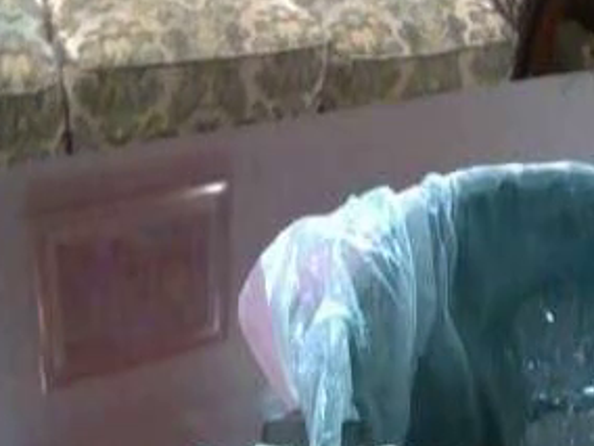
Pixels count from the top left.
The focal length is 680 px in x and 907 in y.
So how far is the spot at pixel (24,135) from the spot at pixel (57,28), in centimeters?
19.7 centimeters
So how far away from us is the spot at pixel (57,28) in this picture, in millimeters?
1367 millimeters
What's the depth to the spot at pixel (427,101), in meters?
1.216 meters
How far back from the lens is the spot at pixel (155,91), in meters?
1.344 meters
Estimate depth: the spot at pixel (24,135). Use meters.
1.276 meters
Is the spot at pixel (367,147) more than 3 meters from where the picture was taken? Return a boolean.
false
